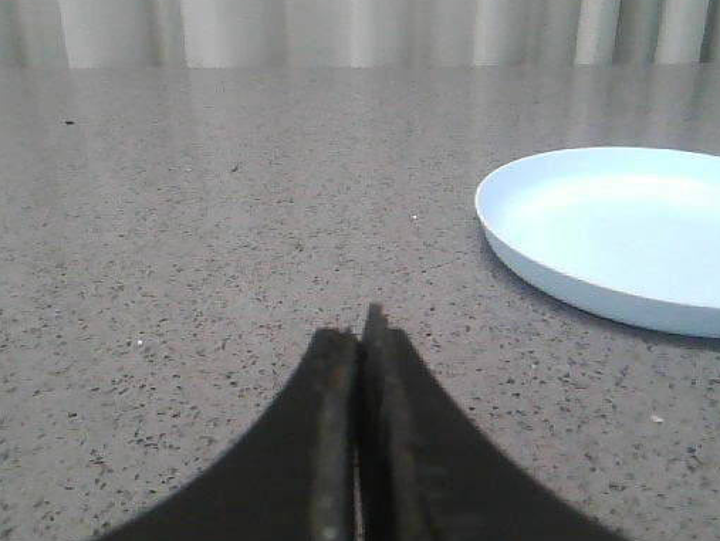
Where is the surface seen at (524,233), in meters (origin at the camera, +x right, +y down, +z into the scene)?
(0.085, -0.019, 0.360)

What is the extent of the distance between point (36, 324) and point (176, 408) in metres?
0.088

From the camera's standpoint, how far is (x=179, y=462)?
219mm

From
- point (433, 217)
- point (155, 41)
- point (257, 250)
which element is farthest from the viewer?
point (155, 41)

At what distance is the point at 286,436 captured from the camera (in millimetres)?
83

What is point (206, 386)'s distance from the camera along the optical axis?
0.251 metres

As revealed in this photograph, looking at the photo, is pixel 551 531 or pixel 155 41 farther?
pixel 155 41

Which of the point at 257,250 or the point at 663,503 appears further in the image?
the point at 257,250

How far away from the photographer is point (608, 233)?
35.8cm

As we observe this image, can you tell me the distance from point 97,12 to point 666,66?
0.591 meters

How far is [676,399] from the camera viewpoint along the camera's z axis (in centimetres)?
24.2

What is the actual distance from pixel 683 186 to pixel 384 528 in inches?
14.64

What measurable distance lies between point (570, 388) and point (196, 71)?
1.894ft

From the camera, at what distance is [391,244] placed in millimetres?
349

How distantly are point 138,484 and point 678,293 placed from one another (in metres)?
0.229

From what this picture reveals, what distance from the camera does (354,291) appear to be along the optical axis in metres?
0.308

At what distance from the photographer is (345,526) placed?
0.069 metres

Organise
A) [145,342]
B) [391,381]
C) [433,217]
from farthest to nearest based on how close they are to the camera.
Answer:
[433,217] > [145,342] > [391,381]

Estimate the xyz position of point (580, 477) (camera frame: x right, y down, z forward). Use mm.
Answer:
(65, 61, 211)

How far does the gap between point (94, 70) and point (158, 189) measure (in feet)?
1.240

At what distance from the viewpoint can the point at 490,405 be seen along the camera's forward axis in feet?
0.790

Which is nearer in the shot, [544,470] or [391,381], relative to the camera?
[391,381]

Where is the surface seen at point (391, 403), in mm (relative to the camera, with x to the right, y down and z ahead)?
(4, 17, 93)
